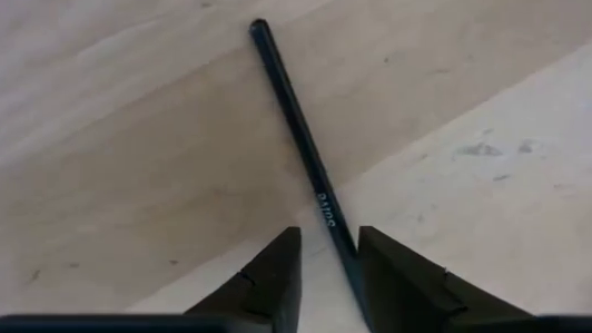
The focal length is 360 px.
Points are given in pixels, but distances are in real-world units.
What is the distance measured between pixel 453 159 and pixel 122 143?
0.091m

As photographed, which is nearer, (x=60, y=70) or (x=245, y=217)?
(x=60, y=70)

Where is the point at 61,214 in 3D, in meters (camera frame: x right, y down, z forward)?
(-0.054, 0.011, 0.082)

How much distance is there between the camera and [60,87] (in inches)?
2.97

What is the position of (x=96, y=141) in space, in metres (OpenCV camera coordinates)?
(-0.044, -0.005, 0.080)

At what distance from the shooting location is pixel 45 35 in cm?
7.2

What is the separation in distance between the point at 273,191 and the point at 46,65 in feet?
0.187

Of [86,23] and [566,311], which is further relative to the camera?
[566,311]

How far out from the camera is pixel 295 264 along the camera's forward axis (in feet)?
0.265

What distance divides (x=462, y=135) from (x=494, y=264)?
0.170 feet

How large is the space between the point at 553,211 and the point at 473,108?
56 mm

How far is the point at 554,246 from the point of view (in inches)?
5.24

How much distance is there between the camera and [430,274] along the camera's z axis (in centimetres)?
7.3

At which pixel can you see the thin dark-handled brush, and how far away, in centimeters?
[303, 144], 9.4 centimeters

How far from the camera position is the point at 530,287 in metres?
0.135

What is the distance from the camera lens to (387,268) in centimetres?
7.9

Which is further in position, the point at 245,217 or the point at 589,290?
the point at 589,290

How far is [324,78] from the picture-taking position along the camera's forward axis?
91mm
